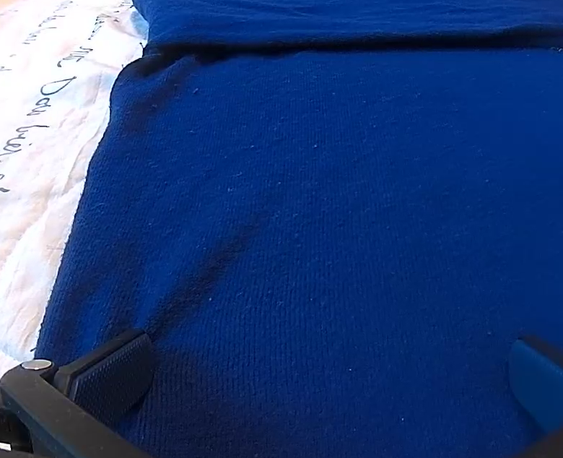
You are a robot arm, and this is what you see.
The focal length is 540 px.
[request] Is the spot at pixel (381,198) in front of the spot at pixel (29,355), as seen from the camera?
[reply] nope
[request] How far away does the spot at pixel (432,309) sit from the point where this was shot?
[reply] around 15.9 cm
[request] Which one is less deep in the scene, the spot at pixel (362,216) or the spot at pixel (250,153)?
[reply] the spot at pixel (362,216)
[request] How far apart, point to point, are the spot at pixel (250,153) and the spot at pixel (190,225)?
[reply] around 4.9 cm
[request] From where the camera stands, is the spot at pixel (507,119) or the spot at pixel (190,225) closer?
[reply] the spot at pixel (190,225)
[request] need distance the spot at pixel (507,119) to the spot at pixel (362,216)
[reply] around 10.5 cm
